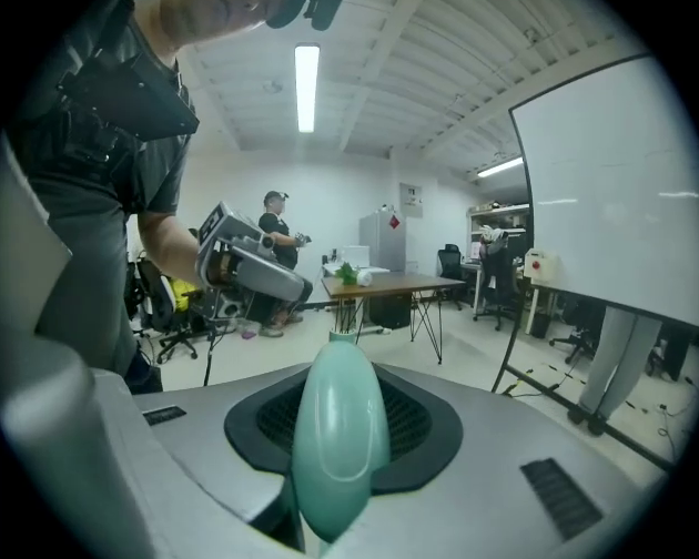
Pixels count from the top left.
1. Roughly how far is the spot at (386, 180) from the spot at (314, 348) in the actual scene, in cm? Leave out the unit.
368
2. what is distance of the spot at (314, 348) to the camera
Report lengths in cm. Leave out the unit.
213
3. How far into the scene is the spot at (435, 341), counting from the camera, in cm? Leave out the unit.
217
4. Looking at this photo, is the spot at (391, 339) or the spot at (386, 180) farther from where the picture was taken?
spot at (386, 180)
